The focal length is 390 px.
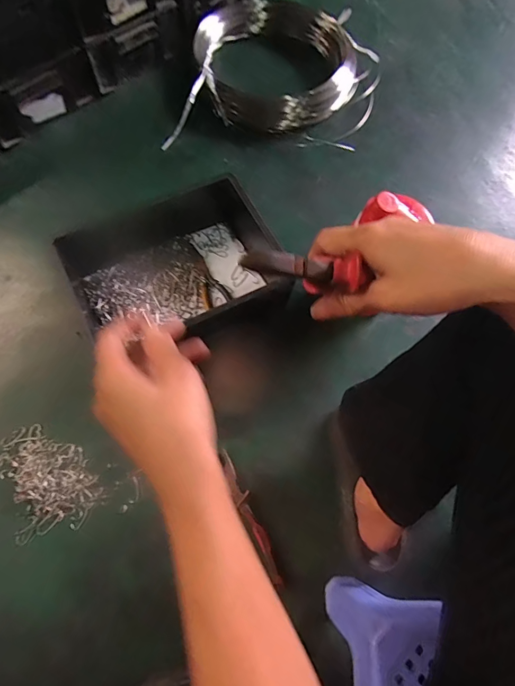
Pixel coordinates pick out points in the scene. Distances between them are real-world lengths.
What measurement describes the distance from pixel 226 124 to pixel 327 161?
0.245 metres

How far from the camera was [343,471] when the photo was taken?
585mm

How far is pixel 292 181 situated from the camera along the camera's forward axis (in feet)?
2.887

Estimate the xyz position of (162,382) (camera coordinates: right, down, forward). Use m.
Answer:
(-0.058, 0.024, 0.240)

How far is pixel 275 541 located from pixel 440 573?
0.223m

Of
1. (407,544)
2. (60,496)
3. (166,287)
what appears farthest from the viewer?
(166,287)

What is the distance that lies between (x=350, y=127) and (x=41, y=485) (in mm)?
947

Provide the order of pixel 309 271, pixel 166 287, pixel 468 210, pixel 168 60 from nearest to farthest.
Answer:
1. pixel 309 271
2. pixel 166 287
3. pixel 468 210
4. pixel 168 60

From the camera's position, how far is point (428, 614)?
456 mm

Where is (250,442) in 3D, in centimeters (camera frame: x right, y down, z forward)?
(-1.2, 15.9, 63.5)

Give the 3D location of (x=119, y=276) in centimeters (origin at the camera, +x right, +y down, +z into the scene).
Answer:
(-25.9, -12.5, 73.5)

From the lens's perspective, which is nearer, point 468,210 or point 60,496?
point 60,496

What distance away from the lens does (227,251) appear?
767 mm

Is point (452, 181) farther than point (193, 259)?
Yes

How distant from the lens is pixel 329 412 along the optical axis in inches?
25.33

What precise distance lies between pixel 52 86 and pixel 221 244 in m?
0.495

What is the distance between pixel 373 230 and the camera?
0.243m

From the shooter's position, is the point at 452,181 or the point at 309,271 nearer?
the point at 309,271

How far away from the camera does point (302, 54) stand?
99.6cm

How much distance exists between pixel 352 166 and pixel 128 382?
0.809 m

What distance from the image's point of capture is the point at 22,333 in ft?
2.281

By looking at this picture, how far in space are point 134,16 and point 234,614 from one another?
3.543 ft

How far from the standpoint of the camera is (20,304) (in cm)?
71.1
